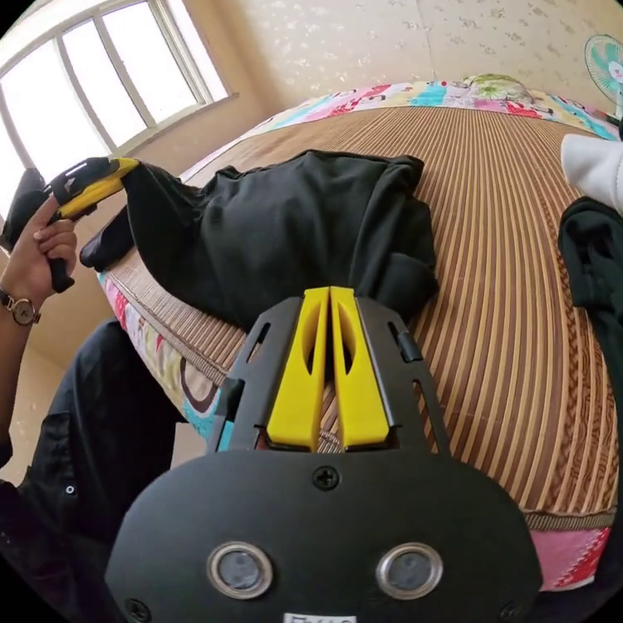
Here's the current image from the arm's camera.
Please report the distance between the lens and the mat located at column 500, row 291. Roughly is fine. Say it as you would aloud.
=> Five inches.
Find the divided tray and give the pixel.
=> Not in this picture.
Compare the depth of the point at column 169, row 341 and the point at column 442, row 361; which is closer to the camera?
=> The point at column 442, row 361.
What is the depth value of the point at column 298, row 125? Roughly is fine. Say it as you would aloud.
=> Twenty-nine inches.
